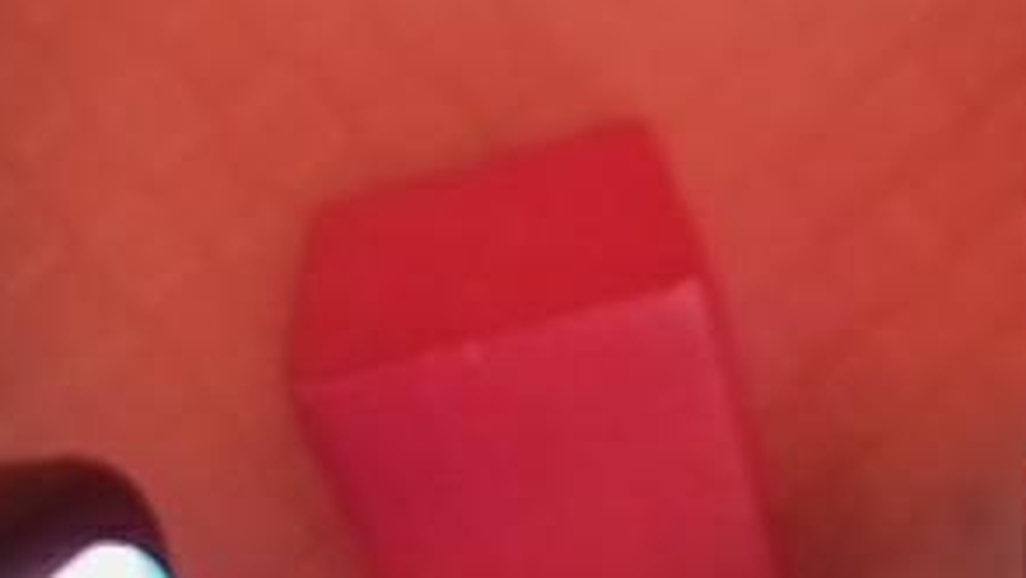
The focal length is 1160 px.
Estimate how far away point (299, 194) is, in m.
0.098
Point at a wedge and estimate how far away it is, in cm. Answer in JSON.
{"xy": [558, 495], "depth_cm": 8.1}
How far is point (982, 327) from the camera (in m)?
0.102
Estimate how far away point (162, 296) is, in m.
0.097
